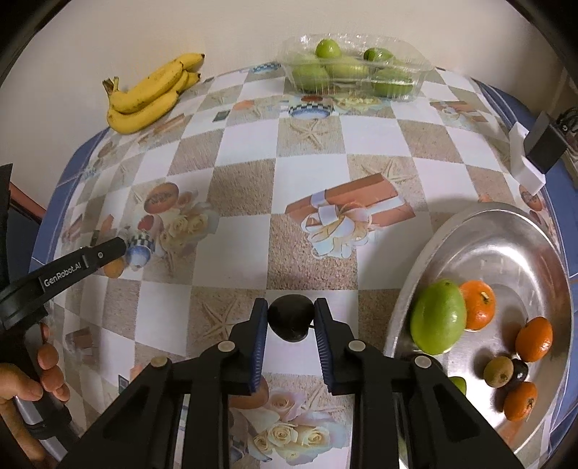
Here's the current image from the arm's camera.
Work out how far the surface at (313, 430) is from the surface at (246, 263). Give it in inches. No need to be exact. ~5 inches
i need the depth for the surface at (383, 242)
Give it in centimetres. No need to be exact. ~16 centimetres
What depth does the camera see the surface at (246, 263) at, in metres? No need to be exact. ~0.17 metres
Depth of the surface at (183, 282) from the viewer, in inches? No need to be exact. ~7 inches
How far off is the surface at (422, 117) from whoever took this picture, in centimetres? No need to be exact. ~19 centimetres
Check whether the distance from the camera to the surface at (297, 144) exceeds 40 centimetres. Nope
